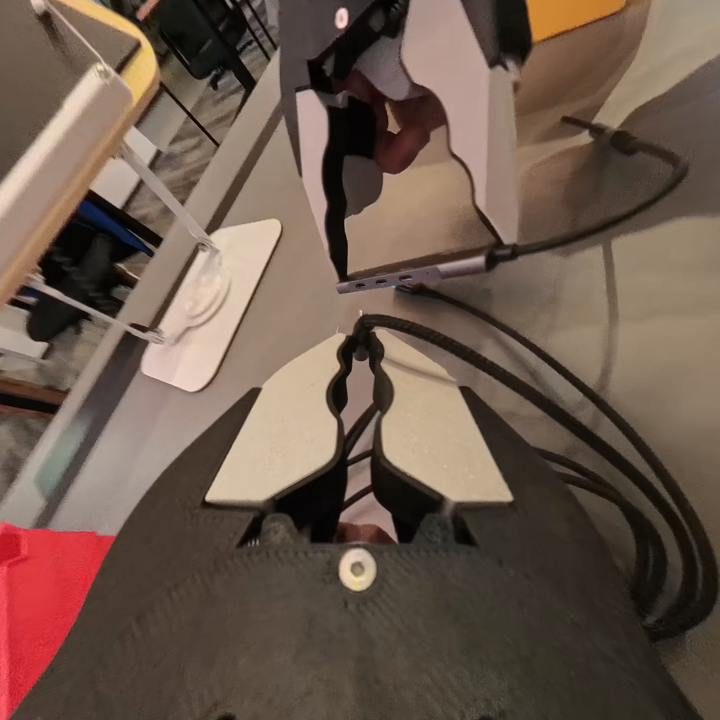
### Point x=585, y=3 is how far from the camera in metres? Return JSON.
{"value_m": 0.232}

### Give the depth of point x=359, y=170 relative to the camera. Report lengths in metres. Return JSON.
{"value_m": 0.189}

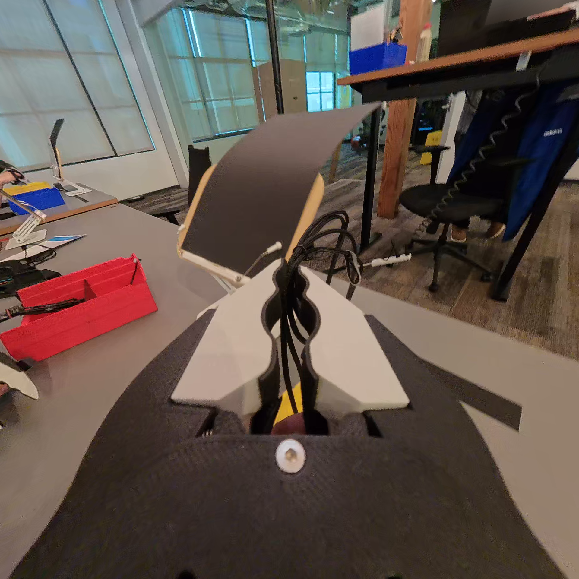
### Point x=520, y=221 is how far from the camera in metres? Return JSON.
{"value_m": 1.445}

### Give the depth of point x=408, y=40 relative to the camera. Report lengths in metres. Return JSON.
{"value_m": 1.900}

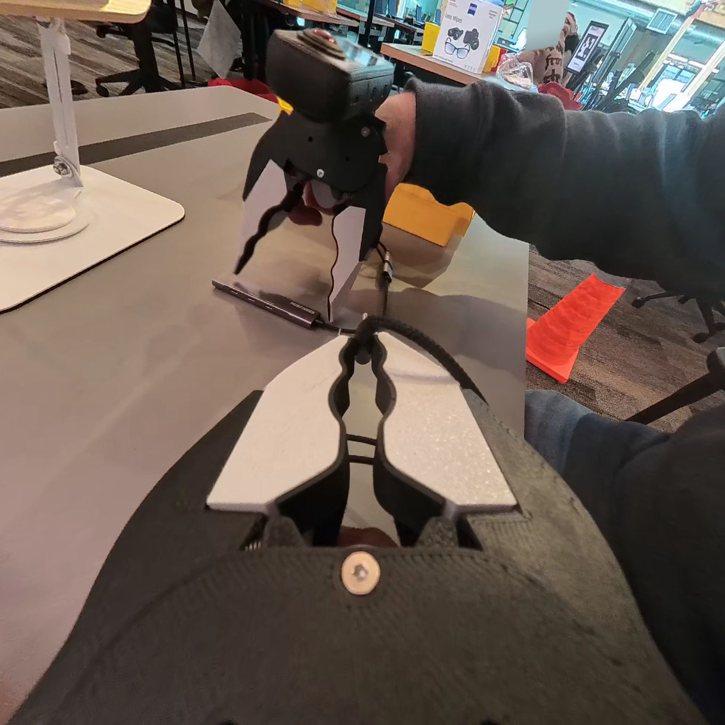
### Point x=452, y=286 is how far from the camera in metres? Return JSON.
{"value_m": 0.387}

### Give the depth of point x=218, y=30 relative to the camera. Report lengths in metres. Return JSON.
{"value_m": 2.587}

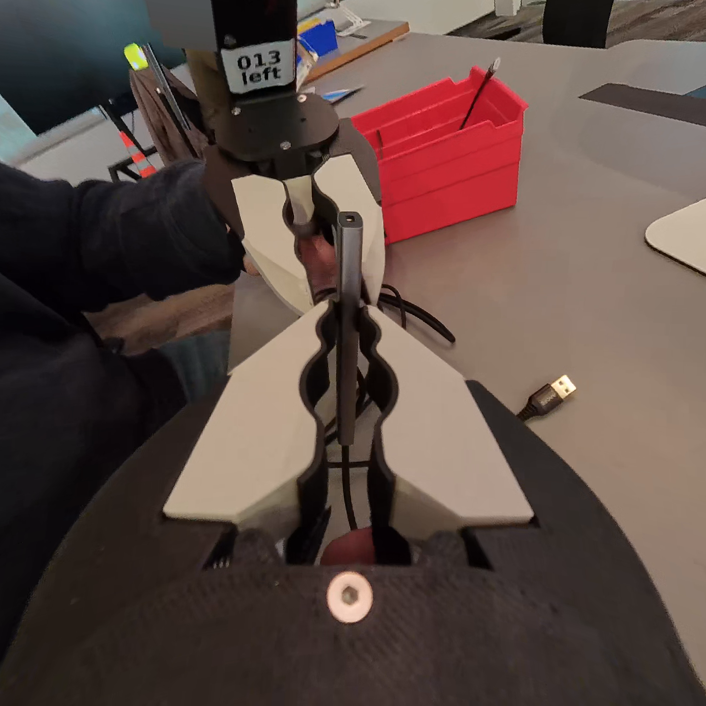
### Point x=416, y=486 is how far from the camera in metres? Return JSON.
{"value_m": 0.069}

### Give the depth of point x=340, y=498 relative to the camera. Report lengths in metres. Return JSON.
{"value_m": 0.259}

